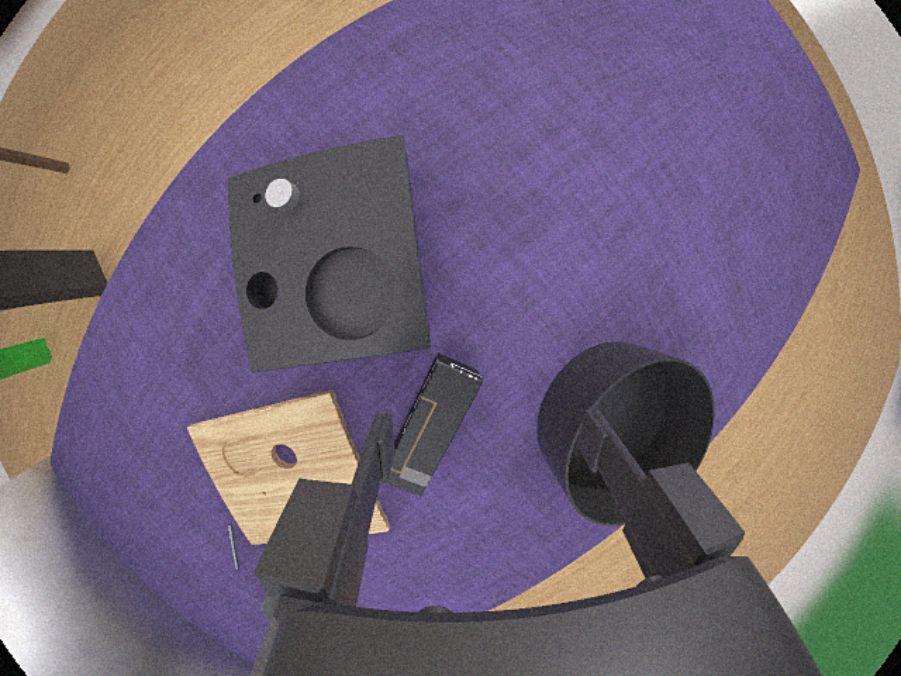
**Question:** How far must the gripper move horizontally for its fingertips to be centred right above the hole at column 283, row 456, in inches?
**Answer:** around 6.1 inches

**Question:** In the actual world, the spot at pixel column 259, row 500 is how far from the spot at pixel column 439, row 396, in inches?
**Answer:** around 7.3 inches

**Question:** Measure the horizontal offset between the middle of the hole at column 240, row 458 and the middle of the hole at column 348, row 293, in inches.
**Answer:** around 6.8 inches

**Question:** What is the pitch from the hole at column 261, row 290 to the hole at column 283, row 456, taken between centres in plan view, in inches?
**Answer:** around 5.0 inches

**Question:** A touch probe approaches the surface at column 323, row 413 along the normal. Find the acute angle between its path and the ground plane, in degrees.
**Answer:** around 90 degrees

